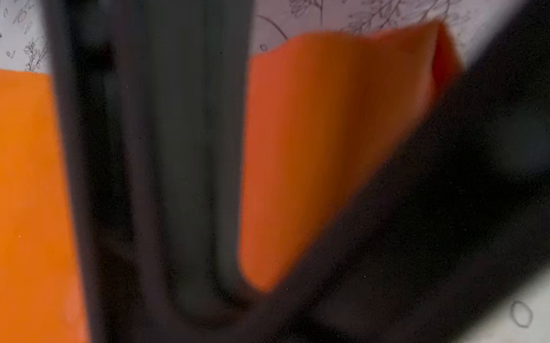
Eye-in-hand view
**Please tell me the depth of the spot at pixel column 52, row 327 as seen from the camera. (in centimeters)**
approximately 9.0 cm

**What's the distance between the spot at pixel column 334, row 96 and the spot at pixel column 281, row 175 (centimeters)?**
approximately 1.4 cm

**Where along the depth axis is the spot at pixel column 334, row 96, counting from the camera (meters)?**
approximately 0.084 m

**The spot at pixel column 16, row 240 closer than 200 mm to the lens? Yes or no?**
yes

